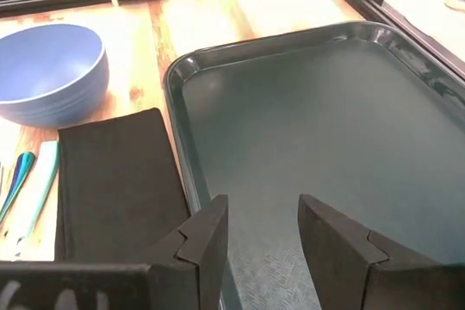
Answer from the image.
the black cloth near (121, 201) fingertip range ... 213 mm.
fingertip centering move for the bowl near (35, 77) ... 276 mm left, then 27 mm up.
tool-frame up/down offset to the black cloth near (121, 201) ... 83 mm down.
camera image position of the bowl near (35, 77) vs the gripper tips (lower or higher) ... Higher.
